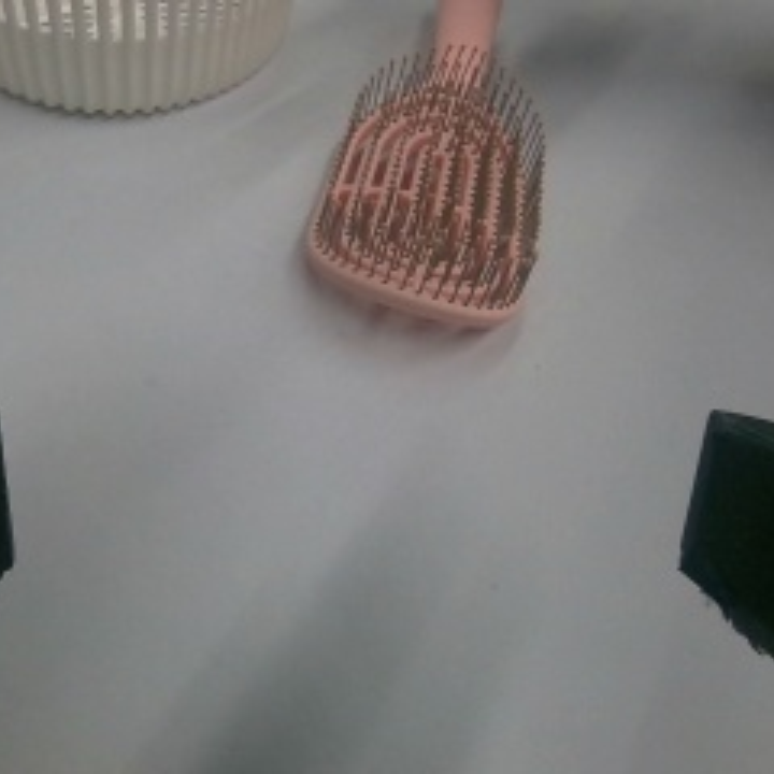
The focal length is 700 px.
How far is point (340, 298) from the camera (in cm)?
22.4
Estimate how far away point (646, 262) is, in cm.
25.6
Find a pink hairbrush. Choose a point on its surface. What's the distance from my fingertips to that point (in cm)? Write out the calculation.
Where the fingertips would meet: at (343, 433), depth ≈ 11.4 cm
Pink hairbrush: at (424, 230), depth ≈ 22.6 cm
Forward = object depth - fingertip depth = 22.6 - 11.4 = 11.2 cm
Right of the fingertips ≈ 3.6 cm
Down from the fingertips ≈ -5.8 cm
Total distance = √(forward² + right² + down²) = √(11.2² + 3.6² + (-5.8)²) = 13.1 cm
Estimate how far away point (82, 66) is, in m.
0.241
